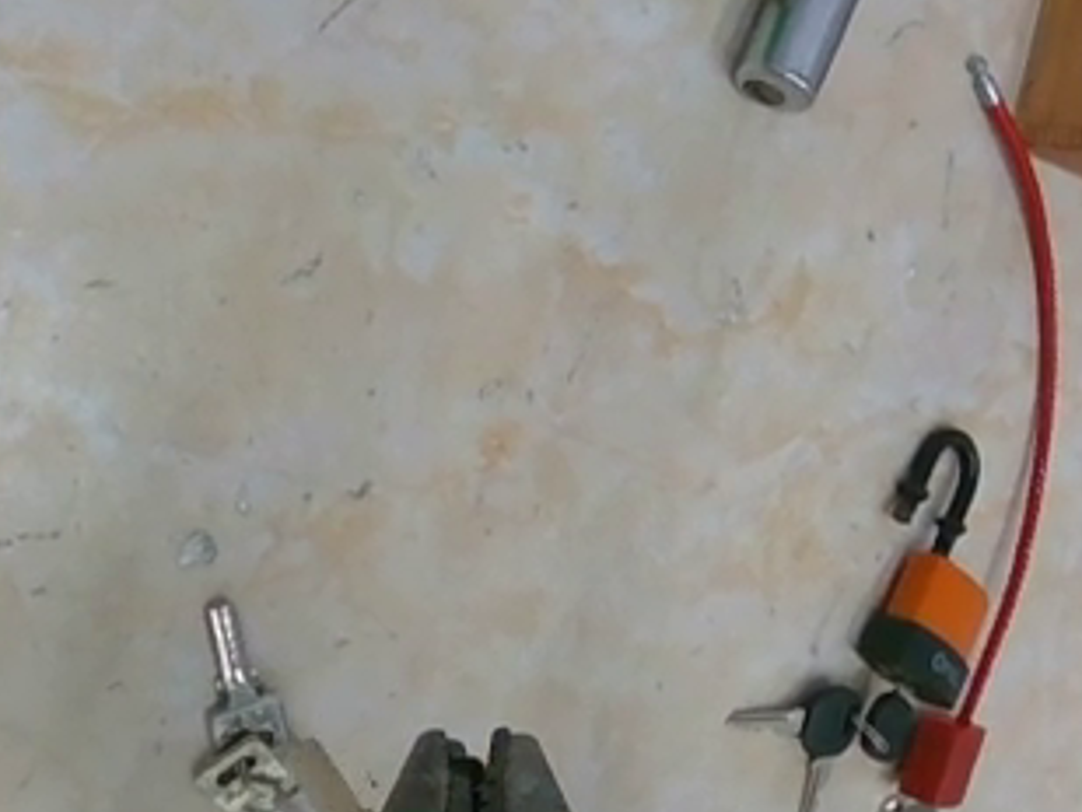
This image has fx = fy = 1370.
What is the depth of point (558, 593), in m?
0.37
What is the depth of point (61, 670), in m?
0.29
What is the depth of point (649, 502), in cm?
38.4
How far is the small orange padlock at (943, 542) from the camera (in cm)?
47.1
